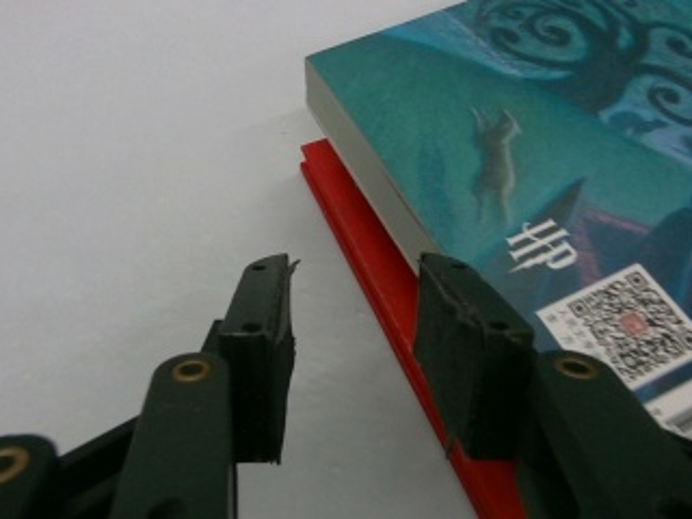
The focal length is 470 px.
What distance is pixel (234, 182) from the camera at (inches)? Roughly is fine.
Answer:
In camera coordinates, pixel (234, 182) has a depth of 7 in.
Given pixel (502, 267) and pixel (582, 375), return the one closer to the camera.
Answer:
Out of pixel (502, 267) and pixel (582, 375), closest to the camera is pixel (582, 375).
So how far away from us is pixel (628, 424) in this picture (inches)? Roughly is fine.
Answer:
The estimated depth of pixel (628, 424) from the camera is 2 in.
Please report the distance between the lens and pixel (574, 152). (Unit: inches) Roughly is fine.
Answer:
The estimated depth of pixel (574, 152) from the camera is 5 in.
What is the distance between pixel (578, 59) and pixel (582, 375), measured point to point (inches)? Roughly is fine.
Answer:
Straight-line distance, pixel (578, 59) to pixel (582, 375): 4 in.
